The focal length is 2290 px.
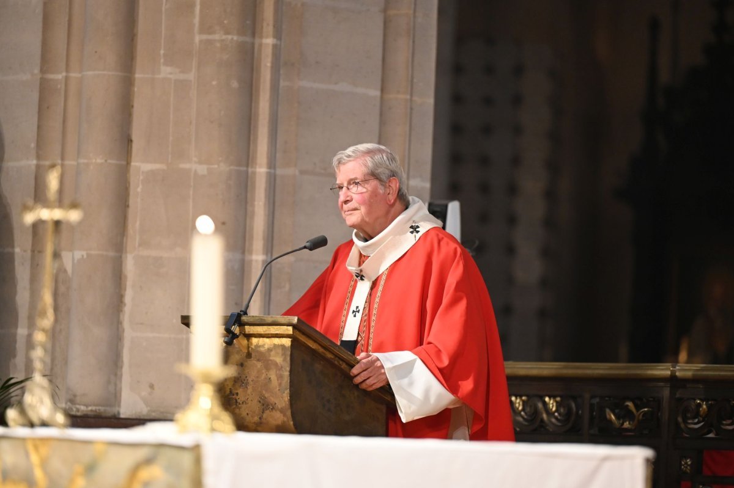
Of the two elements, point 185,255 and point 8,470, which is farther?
point 185,255

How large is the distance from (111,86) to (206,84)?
523 millimetres

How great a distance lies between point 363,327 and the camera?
8.87 metres

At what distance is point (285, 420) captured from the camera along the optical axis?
683cm

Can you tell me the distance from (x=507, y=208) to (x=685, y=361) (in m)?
1.55

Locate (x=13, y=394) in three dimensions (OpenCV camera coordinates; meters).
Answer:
(-1.87, 0.80, 12.14)

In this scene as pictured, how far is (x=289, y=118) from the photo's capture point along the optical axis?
12.3 m

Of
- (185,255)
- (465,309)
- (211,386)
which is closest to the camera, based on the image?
(211,386)

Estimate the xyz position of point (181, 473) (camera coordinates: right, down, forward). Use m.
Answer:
(-0.39, 0.49, 4.84)

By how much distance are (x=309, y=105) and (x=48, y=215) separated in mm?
7138

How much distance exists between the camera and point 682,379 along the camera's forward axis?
11391mm

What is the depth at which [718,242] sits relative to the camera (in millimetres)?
14352

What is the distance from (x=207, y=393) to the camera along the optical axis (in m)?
4.75

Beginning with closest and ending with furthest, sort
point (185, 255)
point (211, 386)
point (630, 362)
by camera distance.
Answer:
point (211, 386), point (185, 255), point (630, 362)

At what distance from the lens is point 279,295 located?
40.0 ft

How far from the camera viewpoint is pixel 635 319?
1428cm

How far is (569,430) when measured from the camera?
11867 millimetres

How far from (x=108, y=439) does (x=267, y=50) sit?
740 centimetres

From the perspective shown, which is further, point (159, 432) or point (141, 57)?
point (141, 57)

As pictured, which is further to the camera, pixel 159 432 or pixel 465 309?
pixel 465 309

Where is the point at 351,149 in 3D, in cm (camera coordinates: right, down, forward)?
(-6, -36, 887)

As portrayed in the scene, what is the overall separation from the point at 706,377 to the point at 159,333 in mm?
2833

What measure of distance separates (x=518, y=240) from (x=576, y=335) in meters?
0.72
